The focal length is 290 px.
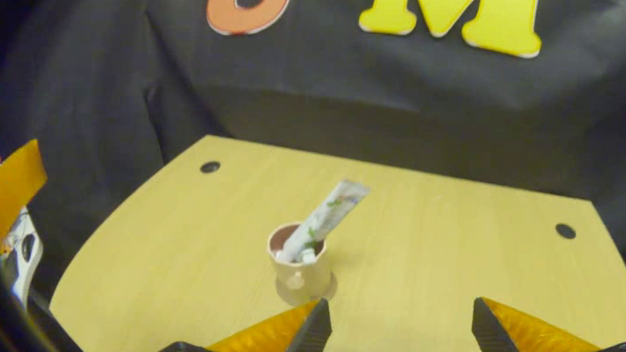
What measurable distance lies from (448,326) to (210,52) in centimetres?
81.7

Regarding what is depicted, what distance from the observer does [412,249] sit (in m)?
0.415

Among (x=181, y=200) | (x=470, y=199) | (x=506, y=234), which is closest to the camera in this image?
(x=506, y=234)

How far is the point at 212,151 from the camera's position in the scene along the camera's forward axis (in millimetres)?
778

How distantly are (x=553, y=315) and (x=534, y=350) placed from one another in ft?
1.111

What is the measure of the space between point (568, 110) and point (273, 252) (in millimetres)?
545

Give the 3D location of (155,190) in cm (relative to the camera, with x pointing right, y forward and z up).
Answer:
(-39.8, 65.0, -2.7)

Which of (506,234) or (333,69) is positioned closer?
(506,234)

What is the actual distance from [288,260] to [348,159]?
0.382 m

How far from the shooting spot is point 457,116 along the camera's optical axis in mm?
478

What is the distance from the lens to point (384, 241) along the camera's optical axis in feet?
1.434

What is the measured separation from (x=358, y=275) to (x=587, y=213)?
50.9 centimetres

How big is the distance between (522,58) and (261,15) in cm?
52.9

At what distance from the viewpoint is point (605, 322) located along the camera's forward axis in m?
0.207

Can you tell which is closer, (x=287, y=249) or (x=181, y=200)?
(x=287, y=249)

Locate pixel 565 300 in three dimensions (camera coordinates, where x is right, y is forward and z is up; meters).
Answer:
(0.351, 0.267, -0.204)

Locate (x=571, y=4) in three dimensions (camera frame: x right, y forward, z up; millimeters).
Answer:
(388, 268, 362)

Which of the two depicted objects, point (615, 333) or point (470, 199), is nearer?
point (615, 333)

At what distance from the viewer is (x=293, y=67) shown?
0.580 meters

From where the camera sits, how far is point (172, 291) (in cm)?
39.0

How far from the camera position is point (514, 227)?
417 mm

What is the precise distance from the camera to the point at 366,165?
0.641 meters

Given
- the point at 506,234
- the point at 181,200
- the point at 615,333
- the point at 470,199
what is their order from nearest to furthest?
the point at 615,333 < the point at 506,234 < the point at 470,199 < the point at 181,200
